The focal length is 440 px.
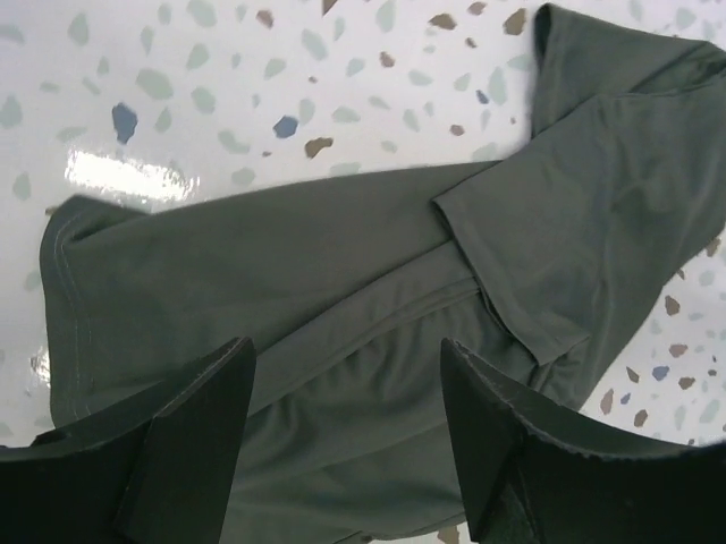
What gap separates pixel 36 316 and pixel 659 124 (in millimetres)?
455

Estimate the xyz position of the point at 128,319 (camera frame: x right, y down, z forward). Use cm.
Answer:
(-13.3, 2.4, 24.1)

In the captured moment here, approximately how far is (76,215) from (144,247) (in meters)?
0.035

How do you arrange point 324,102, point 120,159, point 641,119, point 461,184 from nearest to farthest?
point 120,159, point 324,102, point 461,184, point 641,119

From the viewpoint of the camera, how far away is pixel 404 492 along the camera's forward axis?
0.293m

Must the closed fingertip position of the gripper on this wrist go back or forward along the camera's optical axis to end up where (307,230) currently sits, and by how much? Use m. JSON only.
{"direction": "forward", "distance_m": 0.125}

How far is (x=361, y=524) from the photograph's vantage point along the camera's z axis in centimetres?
28.4

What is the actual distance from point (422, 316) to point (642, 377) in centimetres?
20.7

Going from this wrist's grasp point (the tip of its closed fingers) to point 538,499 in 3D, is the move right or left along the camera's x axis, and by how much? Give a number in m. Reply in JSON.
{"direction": "right", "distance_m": 0.034}

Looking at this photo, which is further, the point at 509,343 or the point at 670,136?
the point at 670,136

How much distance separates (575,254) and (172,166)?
0.285 m

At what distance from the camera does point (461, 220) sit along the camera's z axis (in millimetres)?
298

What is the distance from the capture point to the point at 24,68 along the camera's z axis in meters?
0.227

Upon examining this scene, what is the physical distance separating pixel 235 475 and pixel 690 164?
0.416 metres

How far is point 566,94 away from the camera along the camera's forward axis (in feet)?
1.086

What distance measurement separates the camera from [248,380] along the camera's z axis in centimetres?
14.2

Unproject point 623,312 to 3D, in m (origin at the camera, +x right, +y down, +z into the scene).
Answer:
(0.198, 0.029, 0.344)

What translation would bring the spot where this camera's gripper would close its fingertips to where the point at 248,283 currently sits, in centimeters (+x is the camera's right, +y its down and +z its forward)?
(-6.4, -2.0, 11.4)

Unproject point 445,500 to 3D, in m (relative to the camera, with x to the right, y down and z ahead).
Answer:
(0.052, 0.155, 0.303)

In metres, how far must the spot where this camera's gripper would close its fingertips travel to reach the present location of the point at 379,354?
0.142

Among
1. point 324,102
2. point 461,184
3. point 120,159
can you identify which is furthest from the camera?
point 461,184

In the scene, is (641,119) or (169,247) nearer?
(169,247)

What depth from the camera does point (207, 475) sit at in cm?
10.3

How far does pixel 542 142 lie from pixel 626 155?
8.5cm

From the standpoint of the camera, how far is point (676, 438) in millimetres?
373

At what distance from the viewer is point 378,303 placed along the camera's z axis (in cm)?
27.2

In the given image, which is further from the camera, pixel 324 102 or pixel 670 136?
pixel 670 136
